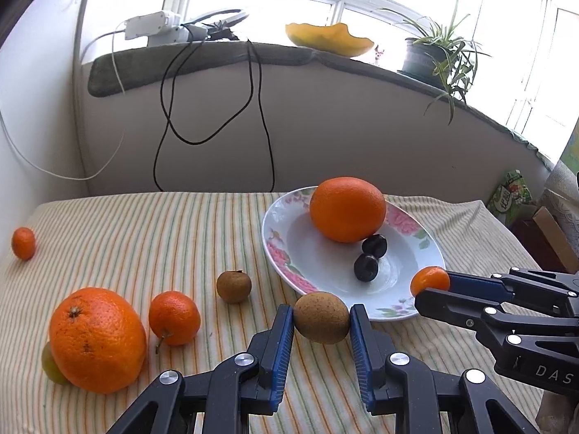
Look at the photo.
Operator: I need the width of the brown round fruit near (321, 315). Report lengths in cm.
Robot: 2.5 cm
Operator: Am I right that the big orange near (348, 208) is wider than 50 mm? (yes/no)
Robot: Yes
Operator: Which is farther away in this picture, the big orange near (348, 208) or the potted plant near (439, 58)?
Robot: The potted plant
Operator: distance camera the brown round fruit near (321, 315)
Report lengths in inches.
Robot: 4.3 in
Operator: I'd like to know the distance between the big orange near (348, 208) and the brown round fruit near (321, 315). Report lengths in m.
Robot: 0.132 m
